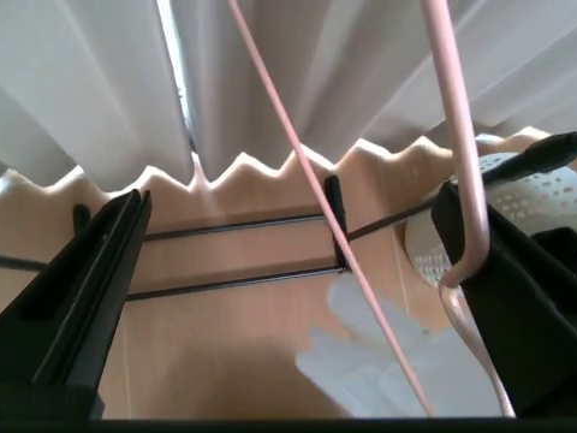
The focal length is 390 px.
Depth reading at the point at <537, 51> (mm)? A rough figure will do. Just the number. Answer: 737
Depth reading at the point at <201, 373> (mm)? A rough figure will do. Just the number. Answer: 1078
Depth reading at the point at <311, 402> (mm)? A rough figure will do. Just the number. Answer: 1108
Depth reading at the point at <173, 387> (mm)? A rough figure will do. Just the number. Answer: 1057
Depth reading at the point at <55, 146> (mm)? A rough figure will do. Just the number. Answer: 912
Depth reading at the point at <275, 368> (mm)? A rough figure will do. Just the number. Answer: 1114
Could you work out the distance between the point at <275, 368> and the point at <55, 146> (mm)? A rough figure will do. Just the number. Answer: 826
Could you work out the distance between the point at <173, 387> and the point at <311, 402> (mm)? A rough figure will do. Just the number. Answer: 388
